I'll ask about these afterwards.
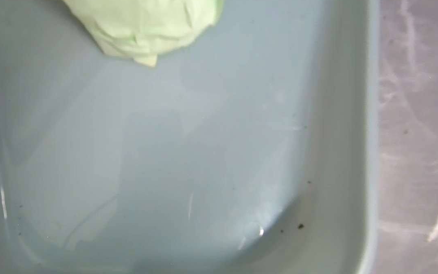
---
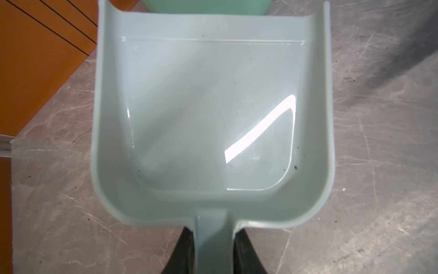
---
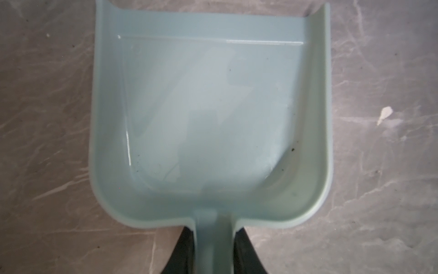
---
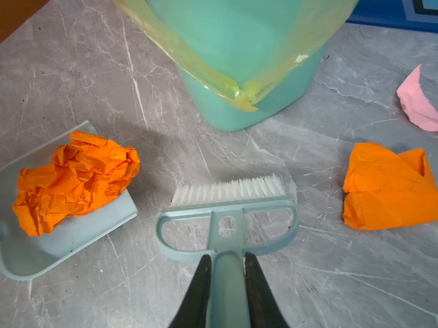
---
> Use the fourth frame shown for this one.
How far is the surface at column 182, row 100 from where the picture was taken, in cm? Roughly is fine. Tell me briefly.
Depth: 32 cm.
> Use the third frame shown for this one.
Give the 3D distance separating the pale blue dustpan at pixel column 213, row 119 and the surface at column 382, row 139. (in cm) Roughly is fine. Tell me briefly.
I'd say 12 cm.
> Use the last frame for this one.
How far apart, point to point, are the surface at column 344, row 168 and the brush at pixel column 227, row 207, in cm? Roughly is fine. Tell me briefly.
Around 18 cm, point to point.
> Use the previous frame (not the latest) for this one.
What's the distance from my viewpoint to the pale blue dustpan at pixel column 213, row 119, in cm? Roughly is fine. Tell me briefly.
10 cm.
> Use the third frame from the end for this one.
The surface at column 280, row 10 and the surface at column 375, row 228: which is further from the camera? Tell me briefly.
Probably the surface at column 280, row 10.
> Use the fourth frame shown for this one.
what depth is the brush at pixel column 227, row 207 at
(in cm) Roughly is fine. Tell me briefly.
About 14 cm.
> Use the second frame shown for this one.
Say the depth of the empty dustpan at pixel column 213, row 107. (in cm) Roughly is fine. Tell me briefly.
Looks like 10 cm.
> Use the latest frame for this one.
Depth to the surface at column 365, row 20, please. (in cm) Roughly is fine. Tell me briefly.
Roughly 34 cm.
